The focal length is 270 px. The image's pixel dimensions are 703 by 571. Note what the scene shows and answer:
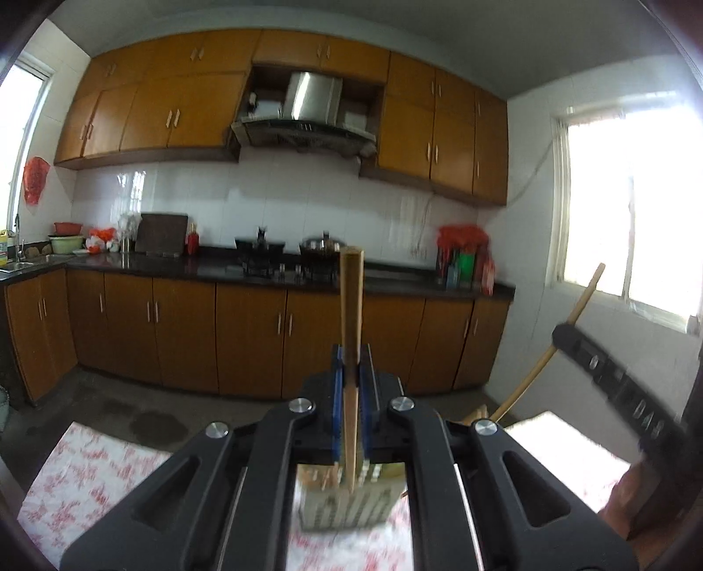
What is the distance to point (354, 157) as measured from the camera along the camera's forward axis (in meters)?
1.87

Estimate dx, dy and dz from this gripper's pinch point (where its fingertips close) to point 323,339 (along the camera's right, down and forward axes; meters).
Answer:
(-0.147, 0.256, 1.342)

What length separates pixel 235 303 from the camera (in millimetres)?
1312

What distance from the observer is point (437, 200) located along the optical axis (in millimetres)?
2101

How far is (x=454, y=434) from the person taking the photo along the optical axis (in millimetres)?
71

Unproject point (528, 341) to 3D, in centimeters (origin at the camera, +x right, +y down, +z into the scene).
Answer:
(125.0, 38.3, 156.3)

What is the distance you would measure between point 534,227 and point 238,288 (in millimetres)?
1961

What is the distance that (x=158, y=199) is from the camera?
62.05 inches

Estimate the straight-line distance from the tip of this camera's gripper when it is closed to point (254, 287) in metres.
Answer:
1.29

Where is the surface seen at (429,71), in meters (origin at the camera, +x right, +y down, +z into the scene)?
(0.590, -1.611, 1.476)

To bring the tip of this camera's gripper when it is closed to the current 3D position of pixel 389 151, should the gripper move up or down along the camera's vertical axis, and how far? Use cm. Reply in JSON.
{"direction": "up", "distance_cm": 89.3}

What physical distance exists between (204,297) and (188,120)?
1099mm

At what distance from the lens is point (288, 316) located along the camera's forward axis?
1.40 m

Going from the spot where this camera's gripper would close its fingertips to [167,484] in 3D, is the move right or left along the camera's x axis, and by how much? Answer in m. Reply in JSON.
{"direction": "left", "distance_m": 0.044}

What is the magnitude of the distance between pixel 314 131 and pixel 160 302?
4.223 ft

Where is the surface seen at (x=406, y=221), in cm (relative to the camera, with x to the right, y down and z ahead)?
(44.7, -51.7, 206.6)

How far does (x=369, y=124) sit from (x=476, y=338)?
1727 mm

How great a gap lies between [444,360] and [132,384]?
211.7 centimetres

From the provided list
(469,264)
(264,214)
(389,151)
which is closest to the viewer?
(389,151)

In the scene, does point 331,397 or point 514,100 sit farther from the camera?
point 514,100

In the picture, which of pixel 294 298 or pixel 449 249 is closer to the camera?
pixel 294 298

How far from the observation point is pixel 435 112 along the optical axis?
1.56 m

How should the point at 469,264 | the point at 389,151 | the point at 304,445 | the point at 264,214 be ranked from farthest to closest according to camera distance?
the point at 469,264, the point at 264,214, the point at 389,151, the point at 304,445

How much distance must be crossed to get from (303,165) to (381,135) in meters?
0.61

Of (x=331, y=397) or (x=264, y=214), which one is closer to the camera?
(x=331, y=397)

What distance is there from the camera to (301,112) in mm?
1412

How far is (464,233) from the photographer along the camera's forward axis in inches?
79.01
